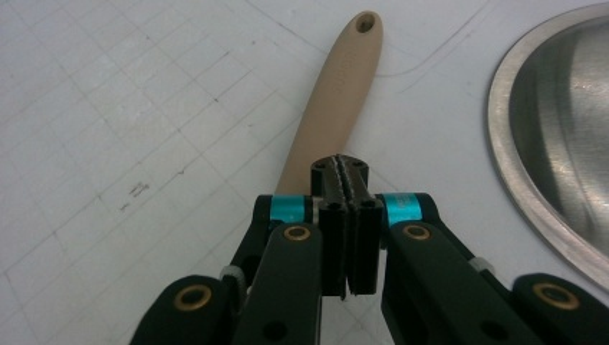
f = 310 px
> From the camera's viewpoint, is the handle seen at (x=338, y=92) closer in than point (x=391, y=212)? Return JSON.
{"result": false}
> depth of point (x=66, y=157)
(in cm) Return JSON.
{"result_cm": 15.2}
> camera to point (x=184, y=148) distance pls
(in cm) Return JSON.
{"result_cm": 14.5}
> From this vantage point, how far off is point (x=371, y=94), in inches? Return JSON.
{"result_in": 5.7}
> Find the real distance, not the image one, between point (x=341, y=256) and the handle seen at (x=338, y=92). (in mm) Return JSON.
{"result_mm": 78}
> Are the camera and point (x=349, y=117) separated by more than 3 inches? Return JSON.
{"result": true}
